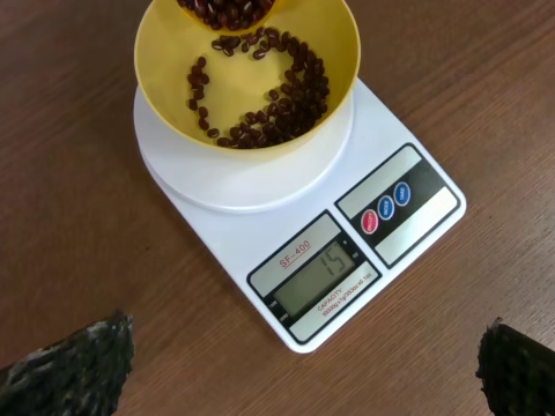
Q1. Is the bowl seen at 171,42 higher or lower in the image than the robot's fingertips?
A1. Higher

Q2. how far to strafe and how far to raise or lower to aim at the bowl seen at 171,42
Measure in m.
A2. 0.083m to the left, 0.064m up

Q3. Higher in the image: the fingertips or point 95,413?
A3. The fingertips

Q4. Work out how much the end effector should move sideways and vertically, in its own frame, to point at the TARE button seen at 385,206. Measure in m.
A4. 0.048m to the right, 0.035m down

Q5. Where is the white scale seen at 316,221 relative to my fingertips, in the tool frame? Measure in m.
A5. 0.002m to the right, 0.041m down, 0.142m forward

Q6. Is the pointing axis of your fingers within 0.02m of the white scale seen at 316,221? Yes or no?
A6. No

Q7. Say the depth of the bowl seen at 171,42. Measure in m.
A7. 0.219m

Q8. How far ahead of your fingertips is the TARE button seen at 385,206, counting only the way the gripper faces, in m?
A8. 0.152m

